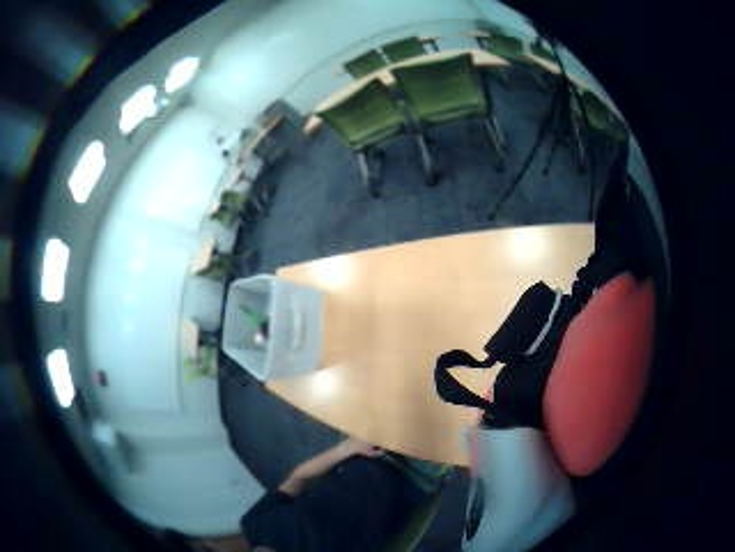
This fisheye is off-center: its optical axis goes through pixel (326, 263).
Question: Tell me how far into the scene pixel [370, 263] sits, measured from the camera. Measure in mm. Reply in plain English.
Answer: Measured from the camera, pixel [370, 263] is 432 millimetres away.

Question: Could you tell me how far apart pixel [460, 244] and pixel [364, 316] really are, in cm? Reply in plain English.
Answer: As the crow flies, pixel [460, 244] to pixel [364, 316] is 26.2 centimetres.

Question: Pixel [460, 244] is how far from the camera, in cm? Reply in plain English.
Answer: Along the camera's viewing axis, pixel [460, 244] is 30.4 centimetres out.

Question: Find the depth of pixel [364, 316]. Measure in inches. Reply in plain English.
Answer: The depth of pixel [364, 316] is 15.9 inches.

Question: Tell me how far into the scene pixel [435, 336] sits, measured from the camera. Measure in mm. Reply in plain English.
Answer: Pixel [435, 336] is at a depth of 294 millimetres.

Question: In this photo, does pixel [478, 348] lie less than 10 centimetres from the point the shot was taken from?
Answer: nope

